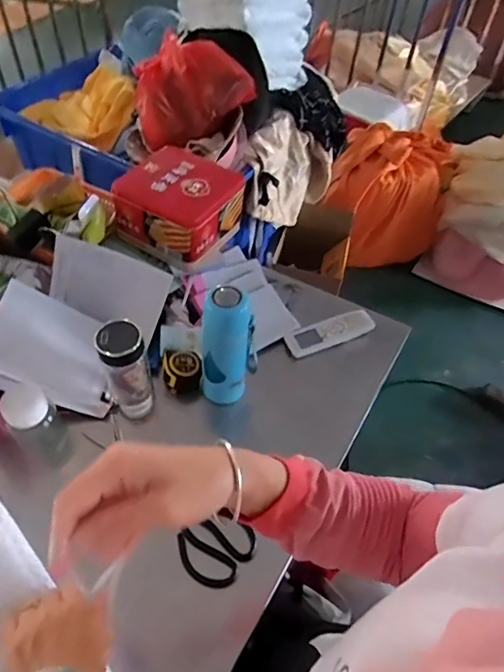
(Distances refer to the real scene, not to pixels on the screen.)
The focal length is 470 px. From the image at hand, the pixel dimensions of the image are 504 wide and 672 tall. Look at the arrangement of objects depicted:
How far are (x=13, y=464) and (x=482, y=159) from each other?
199.6 cm

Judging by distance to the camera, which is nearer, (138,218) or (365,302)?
(138,218)

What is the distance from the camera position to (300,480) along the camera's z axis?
1.115 ft

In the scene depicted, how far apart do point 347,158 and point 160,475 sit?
200.0 centimetres

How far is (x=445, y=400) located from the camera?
5.630 feet

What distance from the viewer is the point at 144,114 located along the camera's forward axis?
117.9cm

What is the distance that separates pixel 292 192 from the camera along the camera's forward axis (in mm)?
1496

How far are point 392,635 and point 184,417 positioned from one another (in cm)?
56.6

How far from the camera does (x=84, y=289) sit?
801 mm

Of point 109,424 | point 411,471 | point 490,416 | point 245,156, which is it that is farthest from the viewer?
point 490,416

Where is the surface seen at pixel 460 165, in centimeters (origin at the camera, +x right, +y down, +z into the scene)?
(81.1, -65.8, 203.1)

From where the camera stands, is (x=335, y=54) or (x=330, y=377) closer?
(x=330, y=377)

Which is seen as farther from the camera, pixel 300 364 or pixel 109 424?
pixel 300 364

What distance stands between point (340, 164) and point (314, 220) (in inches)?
24.18

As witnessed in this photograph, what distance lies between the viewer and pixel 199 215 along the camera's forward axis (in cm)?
81.6

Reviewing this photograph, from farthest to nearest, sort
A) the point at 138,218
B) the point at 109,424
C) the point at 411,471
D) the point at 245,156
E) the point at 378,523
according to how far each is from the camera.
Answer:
the point at 411,471 > the point at 245,156 > the point at 138,218 > the point at 109,424 > the point at 378,523

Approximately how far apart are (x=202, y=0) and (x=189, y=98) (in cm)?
41.1

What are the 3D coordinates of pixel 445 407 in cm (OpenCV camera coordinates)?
(65.6, 25.5, 168.6)

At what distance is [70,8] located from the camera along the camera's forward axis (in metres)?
2.029

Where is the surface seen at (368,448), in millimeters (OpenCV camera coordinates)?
(346, 348, 1450)

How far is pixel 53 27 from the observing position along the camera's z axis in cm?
202.6

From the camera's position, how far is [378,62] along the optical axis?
7.631 ft

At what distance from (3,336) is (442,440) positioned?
1.321 m
